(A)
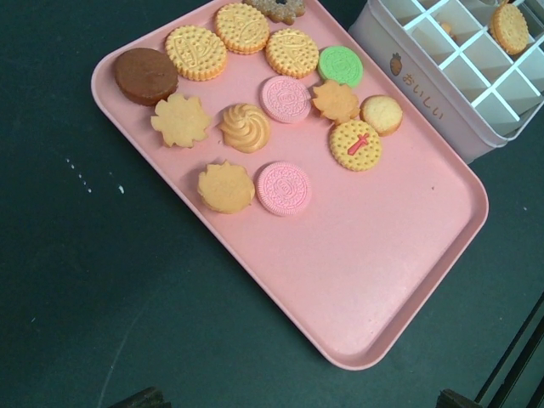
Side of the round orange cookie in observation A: right.
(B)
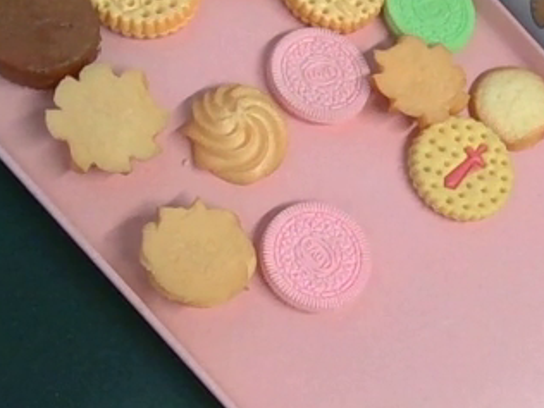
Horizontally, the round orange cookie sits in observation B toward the right.
